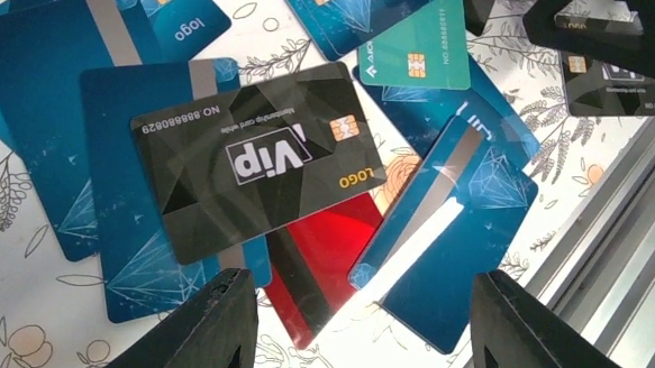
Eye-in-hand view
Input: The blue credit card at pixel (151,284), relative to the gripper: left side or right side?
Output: Left for the blue credit card at pixel (151,284).
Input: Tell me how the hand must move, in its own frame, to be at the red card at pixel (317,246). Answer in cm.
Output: It's 1.8 cm left, 5.0 cm down and 7.5 cm forward.
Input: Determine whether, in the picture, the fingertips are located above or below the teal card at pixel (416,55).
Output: The fingertips appear below the teal card at pixel (416,55) in the picture.
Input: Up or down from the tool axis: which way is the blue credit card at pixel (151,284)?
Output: Move down.
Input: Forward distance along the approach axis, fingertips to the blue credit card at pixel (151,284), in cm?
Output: Roughly 5.1 cm.
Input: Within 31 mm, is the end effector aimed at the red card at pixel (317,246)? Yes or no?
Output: no
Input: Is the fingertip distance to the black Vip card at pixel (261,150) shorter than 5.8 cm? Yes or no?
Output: no
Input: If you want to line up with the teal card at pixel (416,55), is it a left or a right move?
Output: That's right.
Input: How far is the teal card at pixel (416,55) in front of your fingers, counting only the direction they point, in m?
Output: 0.137 m ahead.
